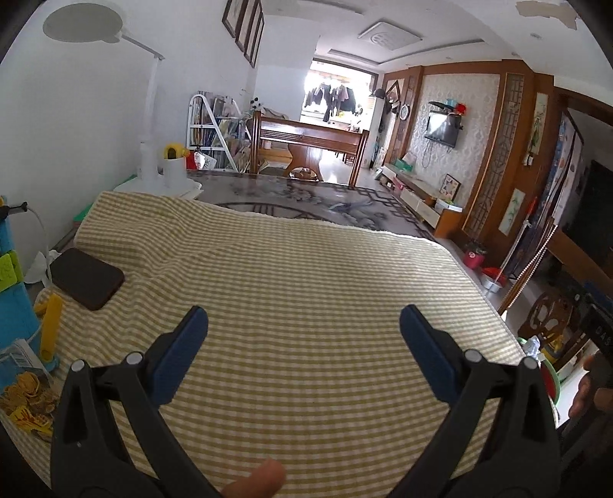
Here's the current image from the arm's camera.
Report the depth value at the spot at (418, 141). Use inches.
134.3
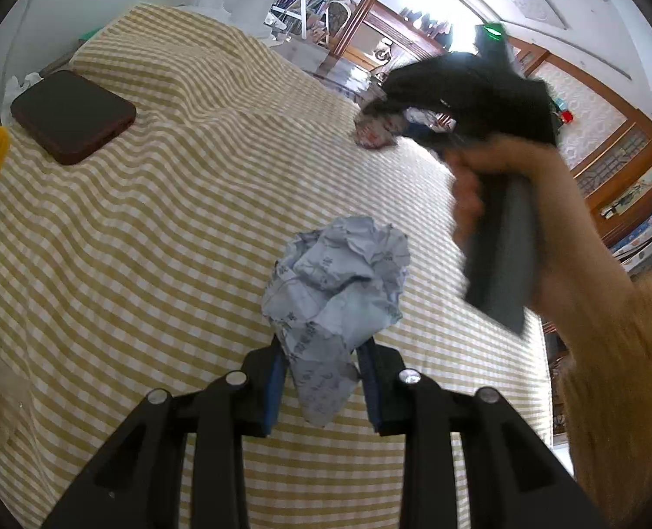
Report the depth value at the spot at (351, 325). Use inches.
3.6
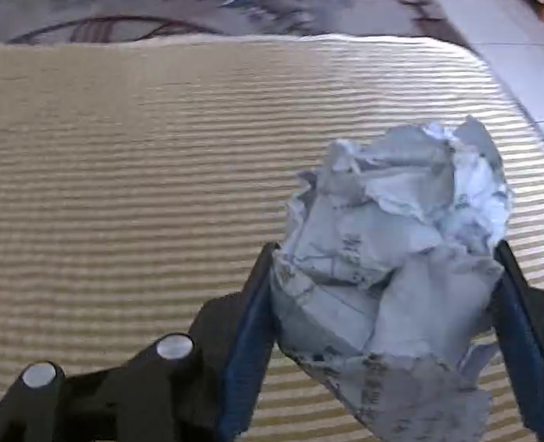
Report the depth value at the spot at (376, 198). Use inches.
3.8
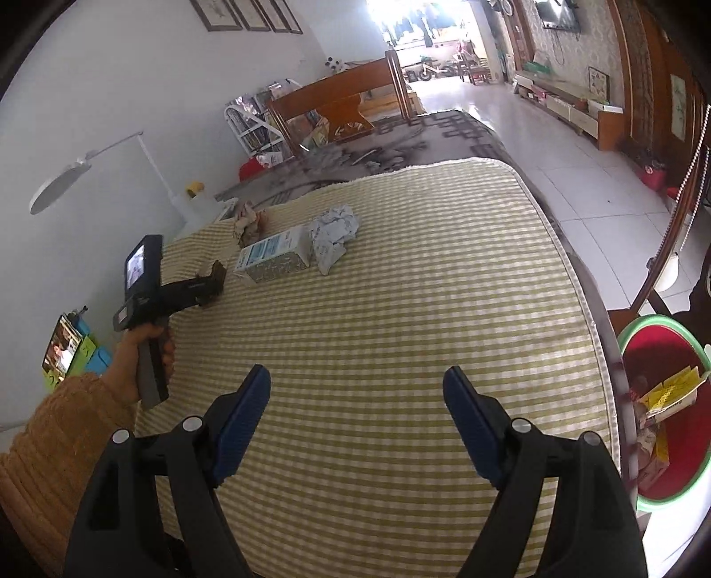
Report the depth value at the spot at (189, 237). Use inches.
20.7
